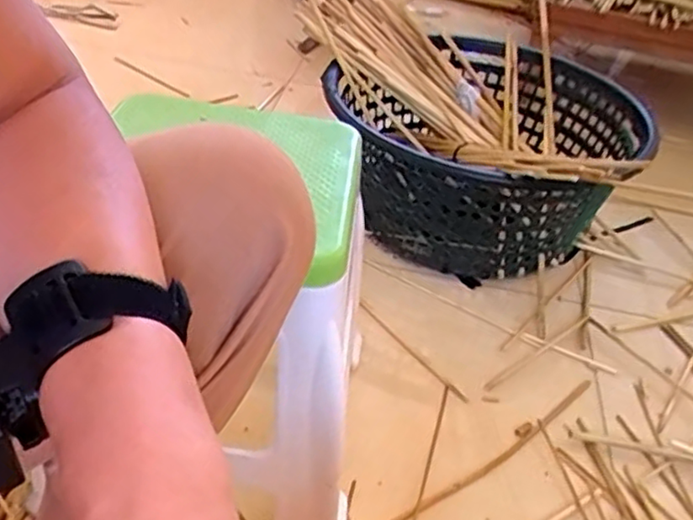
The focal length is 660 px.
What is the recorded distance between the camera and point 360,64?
3.683 feet

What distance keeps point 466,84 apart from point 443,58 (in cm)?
6.7

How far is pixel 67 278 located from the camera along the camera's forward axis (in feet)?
0.814

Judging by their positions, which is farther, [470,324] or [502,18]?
[502,18]

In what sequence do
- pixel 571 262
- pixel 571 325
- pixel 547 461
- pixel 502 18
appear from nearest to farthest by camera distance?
1. pixel 547 461
2. pixel 571 325
3. pixel 571 262
4. pixel 502 18

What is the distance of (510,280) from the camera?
3.378 feet

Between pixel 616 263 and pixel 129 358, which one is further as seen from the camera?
pixel 616 263

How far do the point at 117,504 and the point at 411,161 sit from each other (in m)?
0.755

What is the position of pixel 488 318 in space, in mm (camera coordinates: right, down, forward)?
(209, 86, 976)

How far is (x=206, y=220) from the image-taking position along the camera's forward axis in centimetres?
34.9

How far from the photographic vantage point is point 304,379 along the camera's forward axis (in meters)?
0.542

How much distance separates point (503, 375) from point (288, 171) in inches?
23.61

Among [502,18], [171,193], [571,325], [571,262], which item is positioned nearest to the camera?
[171,193]

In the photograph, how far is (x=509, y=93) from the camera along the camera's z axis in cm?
122.5

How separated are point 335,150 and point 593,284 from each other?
1.945 feet

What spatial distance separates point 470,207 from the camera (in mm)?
939

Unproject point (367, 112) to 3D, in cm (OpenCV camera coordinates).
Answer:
(3.8, -26.3, 118.2)

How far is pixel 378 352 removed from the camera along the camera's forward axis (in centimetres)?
109.5

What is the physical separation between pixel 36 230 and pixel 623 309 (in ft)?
2.998

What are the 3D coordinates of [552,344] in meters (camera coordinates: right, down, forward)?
(0.288, 0.118, 0.924)

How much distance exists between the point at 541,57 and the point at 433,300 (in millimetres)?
525

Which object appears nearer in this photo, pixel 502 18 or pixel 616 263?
pixel 616 263

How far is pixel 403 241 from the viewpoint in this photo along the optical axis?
1.036 metres
